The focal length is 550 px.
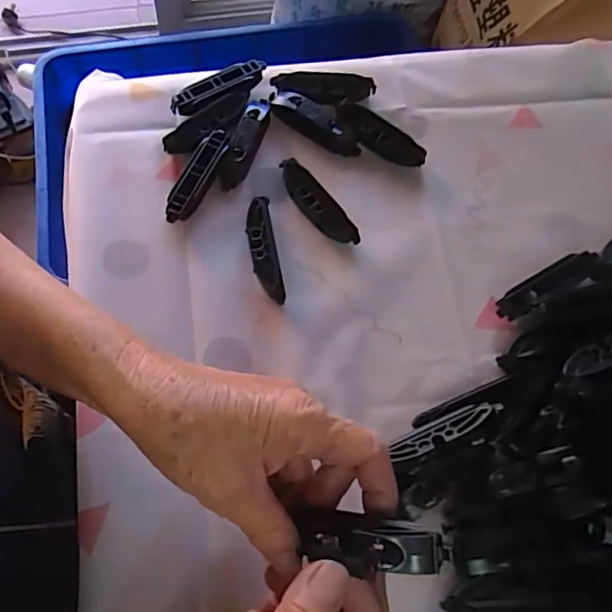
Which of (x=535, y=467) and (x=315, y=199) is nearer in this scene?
(x=535, y=467)

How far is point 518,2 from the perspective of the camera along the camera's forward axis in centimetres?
71.7

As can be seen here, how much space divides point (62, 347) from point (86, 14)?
48.69 inches

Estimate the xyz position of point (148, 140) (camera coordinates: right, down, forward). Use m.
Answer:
(-0.123, -0.129, 0.413)

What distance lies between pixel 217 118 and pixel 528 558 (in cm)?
34.9

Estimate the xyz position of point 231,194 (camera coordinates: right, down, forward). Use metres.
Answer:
(-0.057, -0.085, 0.408)

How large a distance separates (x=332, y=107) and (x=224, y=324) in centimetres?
19.4

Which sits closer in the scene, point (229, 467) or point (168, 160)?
point (229, 467)

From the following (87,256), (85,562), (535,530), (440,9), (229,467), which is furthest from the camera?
(440,9)

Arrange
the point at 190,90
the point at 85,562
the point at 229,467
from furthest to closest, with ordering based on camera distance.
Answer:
the point at 190,90
the point at 85,562
the point at 229,467

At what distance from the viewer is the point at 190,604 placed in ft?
1.006

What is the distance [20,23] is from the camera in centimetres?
115.1

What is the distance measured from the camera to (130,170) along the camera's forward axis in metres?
0.405

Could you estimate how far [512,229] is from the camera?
0.420 metres

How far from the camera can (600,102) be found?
46.5 cm

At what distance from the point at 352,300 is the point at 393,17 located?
68.9 cm

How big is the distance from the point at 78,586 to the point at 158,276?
0.192 m

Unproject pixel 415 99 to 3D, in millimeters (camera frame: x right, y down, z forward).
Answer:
(87, -167, 449)

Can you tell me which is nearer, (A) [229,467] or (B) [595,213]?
(A) [229,467]

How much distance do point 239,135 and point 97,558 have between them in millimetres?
297

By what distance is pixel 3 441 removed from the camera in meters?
0.260

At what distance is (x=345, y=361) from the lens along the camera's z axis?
0.368m

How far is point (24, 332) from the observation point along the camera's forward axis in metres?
0.263
